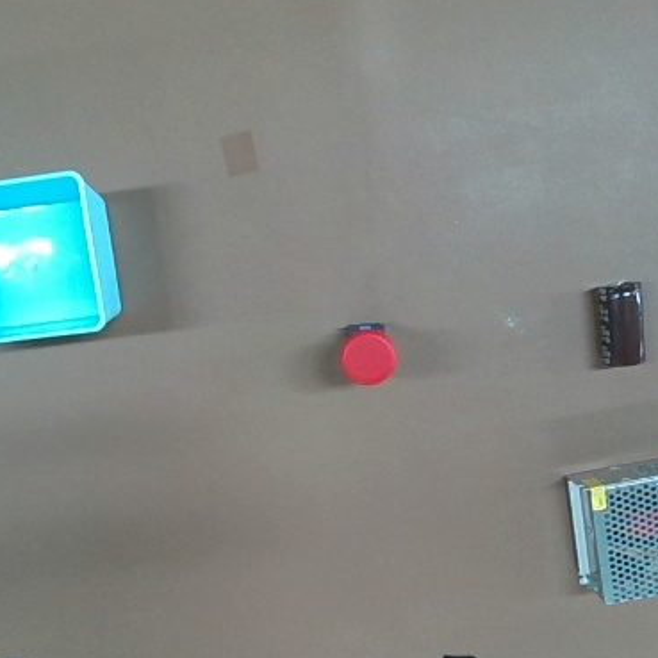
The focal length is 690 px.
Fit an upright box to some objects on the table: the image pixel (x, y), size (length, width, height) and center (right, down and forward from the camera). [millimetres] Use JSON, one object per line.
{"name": "black cylindrical object", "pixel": [619, 307], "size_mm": [61, 31, 22], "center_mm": [222, -3, 547]}

